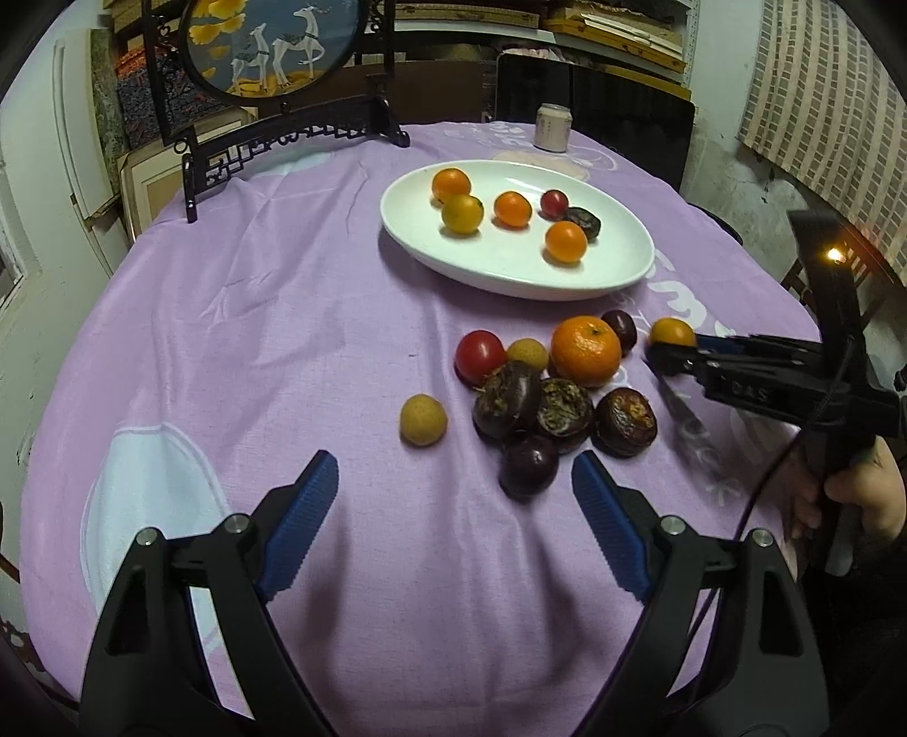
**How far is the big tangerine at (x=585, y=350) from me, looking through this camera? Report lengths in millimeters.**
Approximately 190 mm.

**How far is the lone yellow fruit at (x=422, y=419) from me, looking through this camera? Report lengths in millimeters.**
Approximately 168 mm.

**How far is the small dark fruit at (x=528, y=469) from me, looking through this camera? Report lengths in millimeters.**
Approximately 149 mm.

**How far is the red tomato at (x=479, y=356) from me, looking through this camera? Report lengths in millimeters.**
Approximately 192 mm.

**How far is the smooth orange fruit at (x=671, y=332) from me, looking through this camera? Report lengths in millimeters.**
Approximately 205 mm.

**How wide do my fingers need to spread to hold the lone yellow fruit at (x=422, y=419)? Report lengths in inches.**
About 1 in, judging by the image.

